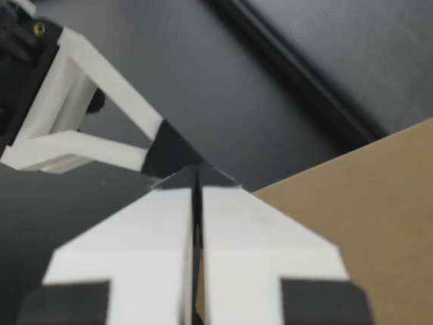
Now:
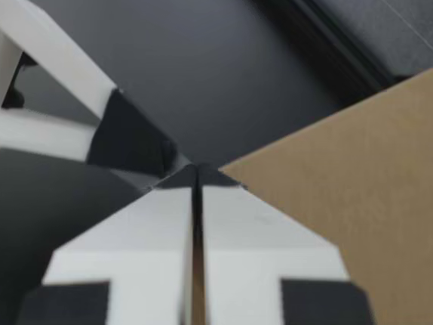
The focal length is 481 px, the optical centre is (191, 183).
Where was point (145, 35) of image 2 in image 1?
[182, 103]
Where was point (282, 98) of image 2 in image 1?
[296, 154]
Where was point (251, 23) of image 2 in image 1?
[269, 94]
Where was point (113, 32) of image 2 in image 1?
[156, 100]
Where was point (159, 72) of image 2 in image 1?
[194, 132]
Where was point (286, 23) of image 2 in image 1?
[297, 94]
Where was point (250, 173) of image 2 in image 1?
[278, 196]
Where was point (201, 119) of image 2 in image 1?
[229, 169]
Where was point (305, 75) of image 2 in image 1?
[314, 135]
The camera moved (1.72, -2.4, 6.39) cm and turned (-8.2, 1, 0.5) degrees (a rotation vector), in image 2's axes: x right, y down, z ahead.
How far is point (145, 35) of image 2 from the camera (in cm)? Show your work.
Same point in image 1: (182, 103)
Lens distortion: small
With the camera's turn undone = (182, 103) rotated by (8.2, -1, -0.5) degrees = (172, 30)
Parallax in x = 172 - 145 = 27 px
Pixels from centre = 172 - 191 = -19 px
Depth = (focal length * move right - pixels from centre * move ahead) / parallax = (481 * 1.72 - (-19) * 6.39) / 27 = (827.32 - (-121.41)) / 27 = 948.73 / 27 = 35.1 cm
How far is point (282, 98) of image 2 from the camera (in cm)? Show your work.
Same point in image 1: (296, 154)
Lens distortion: small
With the camera's turn undone = (296, 154) rotated by (8.2, -1, -0.5) degrees = (289, 83)
Parallax in y = 83 - 98 = -15 px
Pixels from centre = 83 - 183 = -100 px
Depth = (focal length * move down - pixels from centre * move ahead) / parallax = (481 * (-2.4) - (-100) * 6.39) / (-15) = (-1154.4 - (-639)) / (-15) = -515.4 / (-15) = 34.4 cm
